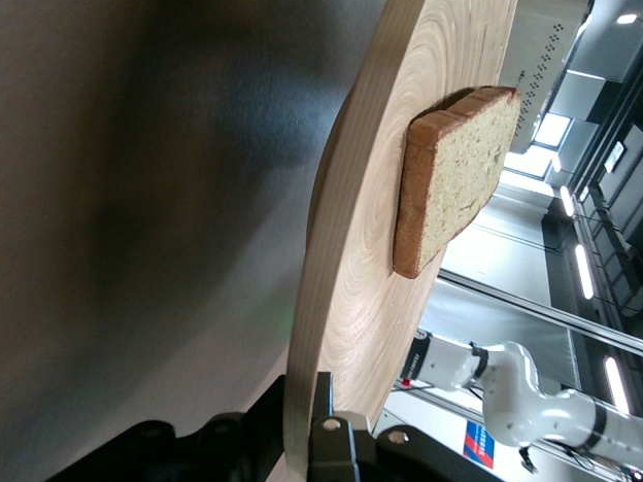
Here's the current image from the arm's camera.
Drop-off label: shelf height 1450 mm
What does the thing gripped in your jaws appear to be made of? It appears to be made of wood.
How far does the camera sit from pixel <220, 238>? 0.174 m
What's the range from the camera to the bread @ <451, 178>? 0.178 m
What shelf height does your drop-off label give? The label gives a shelf height of 1450 mm.
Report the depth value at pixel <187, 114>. 0.129 m
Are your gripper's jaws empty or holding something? They are holding something.
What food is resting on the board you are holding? Sliced bread
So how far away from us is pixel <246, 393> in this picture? 0.282 m
